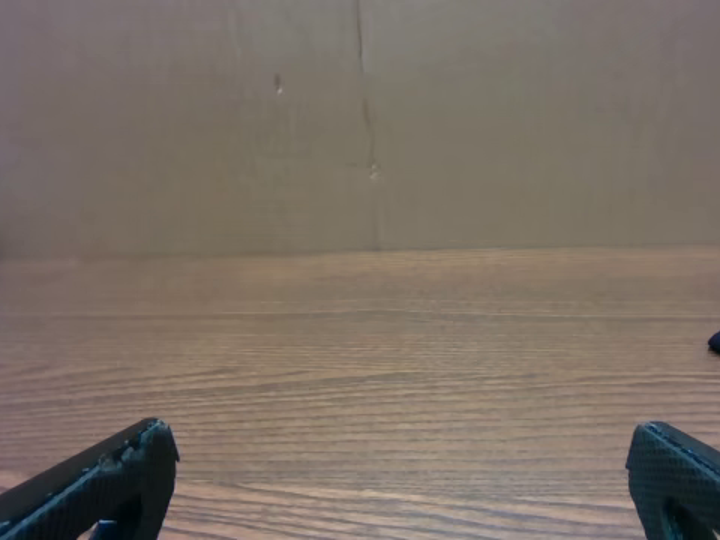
Of the two, the spot at pixel (23,234) and the spot at pixel (252,38), the one nearest the camera is the spot at pixel (252,38).
Of the two, the spot at pixel (389,311) and the spot at pixel (510,399), the one nearest the camera is the spot at pixel (510,399).
Of the two, the spot at pixel (102,492) and the spot at pixel (602,258), the one nearest the camera is the spot at pixel (102,492).
The estimated depth of the spot at pixel (128,300) from the camera is 60.2 cm.
The vector from the spot at pixel (510,399) to the spot at pixel (102,492) has a length of 33.3 cm.
